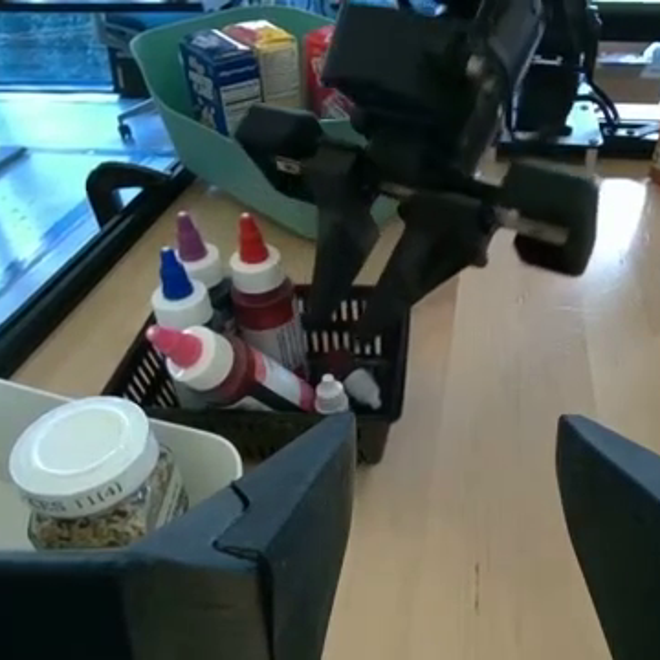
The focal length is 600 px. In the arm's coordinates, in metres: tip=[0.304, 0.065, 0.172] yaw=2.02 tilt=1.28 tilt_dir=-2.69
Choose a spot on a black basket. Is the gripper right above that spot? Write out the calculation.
Black basket: pixel (257, 431)
Spot straight below the gripper: below the picture
Gap right in the picture: about -0.085 m
Gap up in the picture: about 0.139 m
Picture right, in the arm's axes = (cos(yaw), sin(yaw)) = (cos(2.02), sin(2.02)) = (-0.434, 0.901)
Picture up, in the arm's axes = (-sin(yaw), cos(yaw)) = (-0.901, -0.434)
Move = gap right * picture right + gap up * picture up = -0.085 * (-0.434, 0.901) + 0.139 * (-0.901, -0.434) = (-0.088, -0.137) m
New position = tip + move = (0.304, 0.065) + (-0.088, -0.137) = (0.216, -0.072) m
Distance to move = sqrt((-0.088)^2 + (-0.137)^2) = 0.163 m
Lined up (within 0.02 m)? 0.163 >= 0.02, so no
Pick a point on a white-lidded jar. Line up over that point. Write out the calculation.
White-lidded jar: pixel (94, 473)
Spot straight below the gripper: below the picture
Gap right in the picture: about -0.108 m
Gap up in the picture: about 0.049 m
Picture right, in the arm's axes = (cos(yaw), sin(yaw)) = (cos(2.02), sin(2.02)) = (-0.434, 0.901)
Picture up, in the arm's axes = (-sin(yaw), cos(yaw)) = (-0.901, -0.434)
Move = gap right * picture right + gap up * picture up = -0.108 * (-0.434, 0.901) + 0.049 * (-0.901, -0.434) = (0.003, -0.119) m
New position = tip + move = (0.304, 0.065) + (0.003, -0.119) = (0.307, -0.054) m
Distance to move = sqrt(0.003^2 + (-0.119)^2) = 0.119 m
Already lined up (within 0.02 m)? 0.119 >= 0.02, so no
